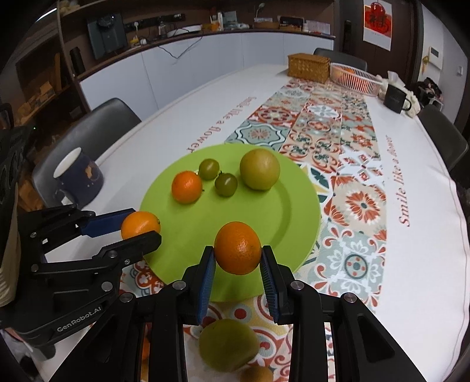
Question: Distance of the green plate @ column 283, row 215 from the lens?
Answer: 203 mm

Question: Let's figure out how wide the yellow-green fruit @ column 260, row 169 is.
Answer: 47 mm

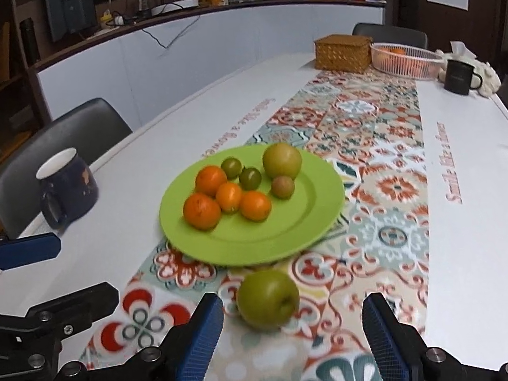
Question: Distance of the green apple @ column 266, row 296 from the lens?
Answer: 204 mm

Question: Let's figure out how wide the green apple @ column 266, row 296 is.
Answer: 48 mm

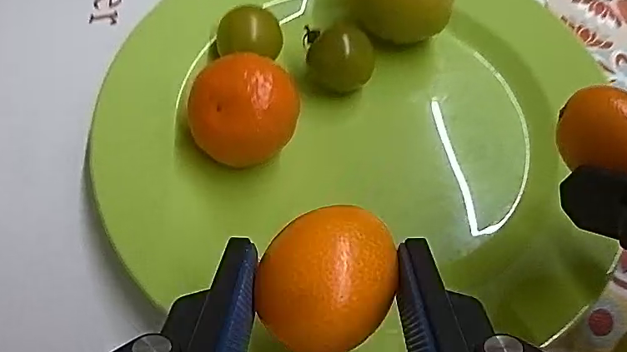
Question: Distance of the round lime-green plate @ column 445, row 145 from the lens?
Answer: 202 mm

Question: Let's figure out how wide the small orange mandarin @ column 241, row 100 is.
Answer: 40 mm

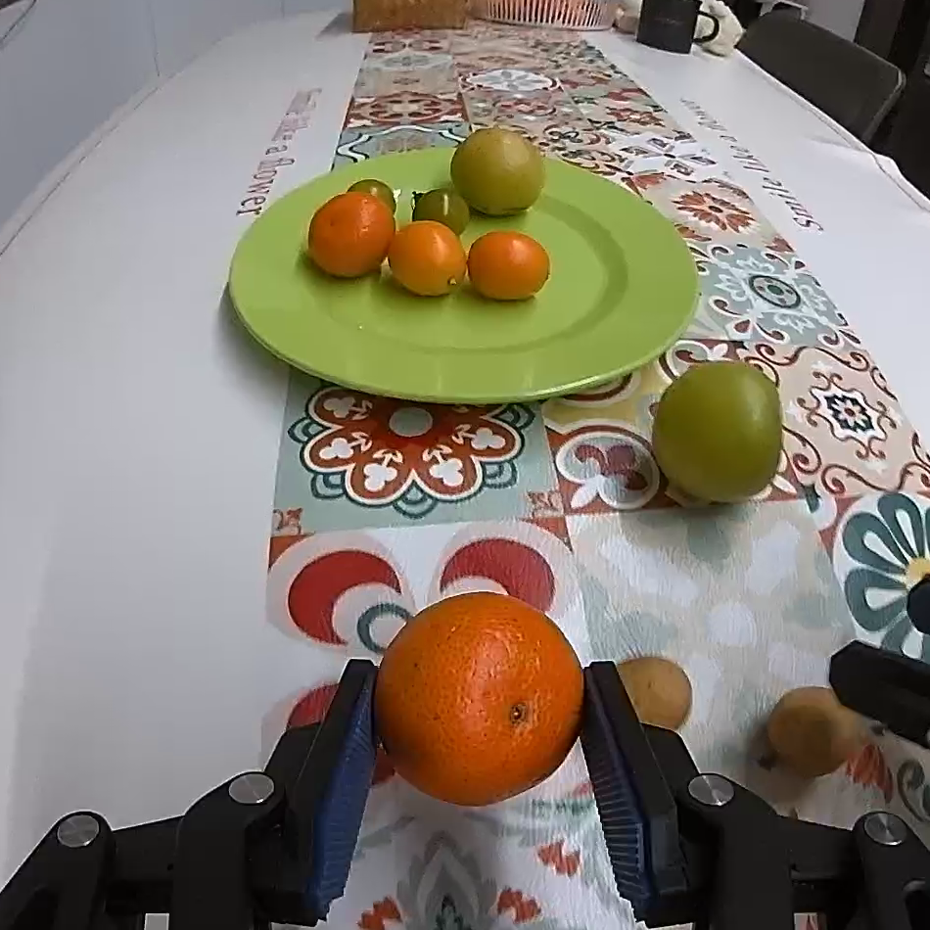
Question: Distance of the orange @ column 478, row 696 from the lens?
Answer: 99 mm

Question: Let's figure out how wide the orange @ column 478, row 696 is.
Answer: 39 mm

